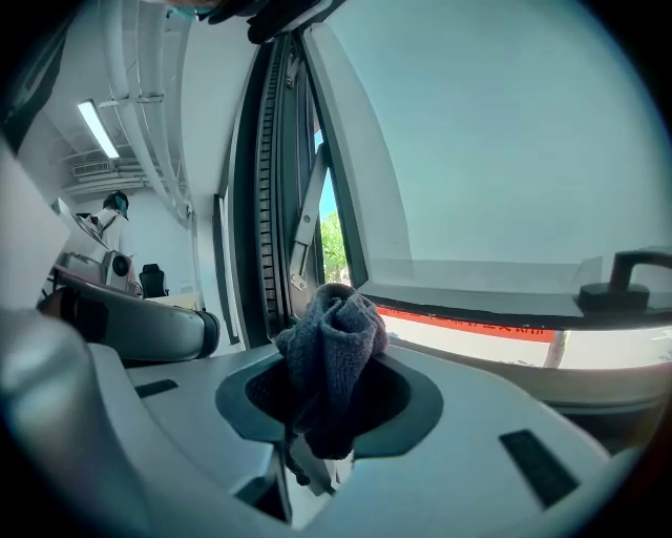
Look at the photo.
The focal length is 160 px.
* **depth offset the surface at x=309, y=211 relative to the surface at x=463, y=245:** 62 mm
* **more remote of the surface at x=350, y=351 and the surface at x=382, y=154:** the surface at x=382, y=154
* **the surface at x=402, y=291 distance from viewpoint:** 247 mm
